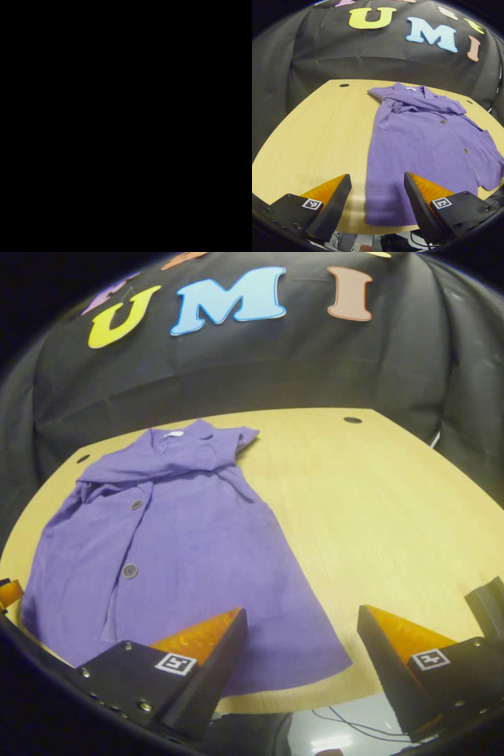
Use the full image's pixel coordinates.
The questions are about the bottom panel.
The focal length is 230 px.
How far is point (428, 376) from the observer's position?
47.0cm

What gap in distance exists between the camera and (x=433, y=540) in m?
0.226

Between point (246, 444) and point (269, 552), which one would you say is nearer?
point (269, 552)

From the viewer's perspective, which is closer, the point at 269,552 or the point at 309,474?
the point at 269,552

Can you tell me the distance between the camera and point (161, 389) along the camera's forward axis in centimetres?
60.4

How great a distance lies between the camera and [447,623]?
13.7cm

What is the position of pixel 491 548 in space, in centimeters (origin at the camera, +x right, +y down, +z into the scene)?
(35.3, 7.7, 18.4)

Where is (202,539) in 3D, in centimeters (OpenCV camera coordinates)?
(-6.1, 4.8, 26.7)

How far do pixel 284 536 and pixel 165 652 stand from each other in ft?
0.698

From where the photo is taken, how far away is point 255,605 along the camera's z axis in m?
0.195

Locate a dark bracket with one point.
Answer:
[491,602]

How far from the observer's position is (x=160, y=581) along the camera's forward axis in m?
0.226

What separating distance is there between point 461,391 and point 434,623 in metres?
0.799

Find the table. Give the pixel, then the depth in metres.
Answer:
(411, 518), 0.263 metres

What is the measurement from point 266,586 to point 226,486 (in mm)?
183

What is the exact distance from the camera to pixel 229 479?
0.340 metres

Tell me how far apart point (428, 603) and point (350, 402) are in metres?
0.724

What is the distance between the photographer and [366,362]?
52.9 centimetres

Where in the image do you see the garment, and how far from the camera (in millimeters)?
[180, 546], 263 millimeters

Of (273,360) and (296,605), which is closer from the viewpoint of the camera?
(296,605)
